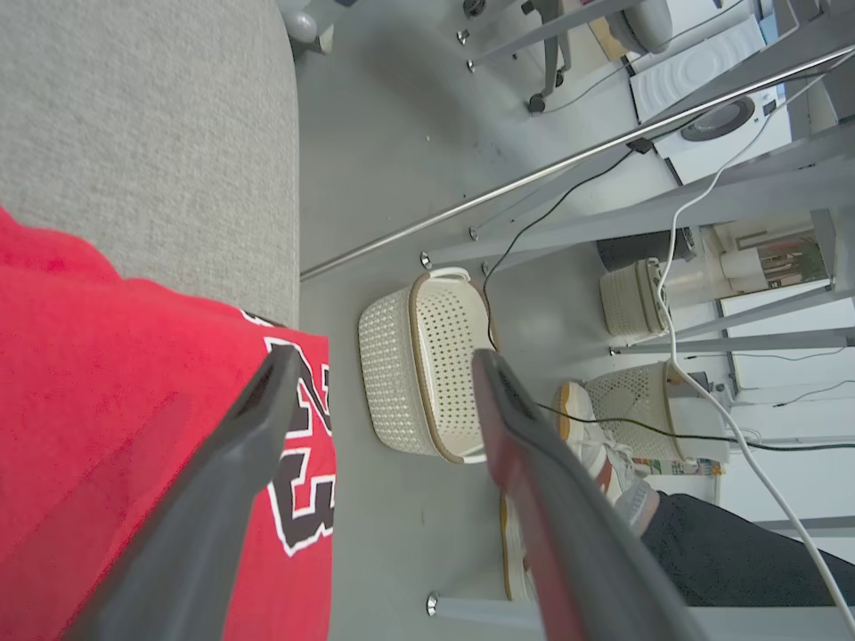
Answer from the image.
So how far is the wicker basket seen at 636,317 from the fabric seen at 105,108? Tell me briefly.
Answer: About 208.9 cm.
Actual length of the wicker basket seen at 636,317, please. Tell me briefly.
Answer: I'd say 30.8 cm.
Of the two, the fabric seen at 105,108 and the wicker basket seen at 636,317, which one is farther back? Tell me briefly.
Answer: The wicker basket is deeper.
